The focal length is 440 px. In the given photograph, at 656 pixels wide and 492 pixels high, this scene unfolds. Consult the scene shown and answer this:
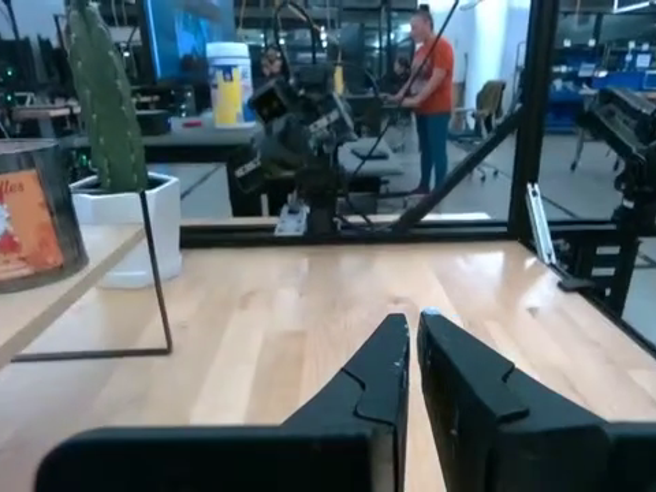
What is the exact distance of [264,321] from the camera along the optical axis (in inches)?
21.77

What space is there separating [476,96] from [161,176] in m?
5.015

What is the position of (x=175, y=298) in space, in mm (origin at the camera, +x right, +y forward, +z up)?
(-205, 619, -72)

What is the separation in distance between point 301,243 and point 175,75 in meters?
0.608

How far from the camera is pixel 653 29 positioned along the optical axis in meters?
4.326

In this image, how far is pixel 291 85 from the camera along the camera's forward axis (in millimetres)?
613

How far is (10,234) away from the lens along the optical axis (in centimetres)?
29.5

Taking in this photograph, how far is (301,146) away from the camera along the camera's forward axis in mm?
580

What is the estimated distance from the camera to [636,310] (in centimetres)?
231.5

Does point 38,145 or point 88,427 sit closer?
point 38,145

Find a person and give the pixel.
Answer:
(432,75)

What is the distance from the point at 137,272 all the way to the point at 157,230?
0.066 m

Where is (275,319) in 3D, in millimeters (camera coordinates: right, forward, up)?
(-64, 556, -91)

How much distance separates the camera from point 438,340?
85 mm

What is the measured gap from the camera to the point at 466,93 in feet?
16.741

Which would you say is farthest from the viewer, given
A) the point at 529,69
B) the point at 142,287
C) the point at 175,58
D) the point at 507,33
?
the point at 507,33

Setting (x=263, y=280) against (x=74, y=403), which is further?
(x=263, y=280)

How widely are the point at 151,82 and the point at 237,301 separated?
668mm
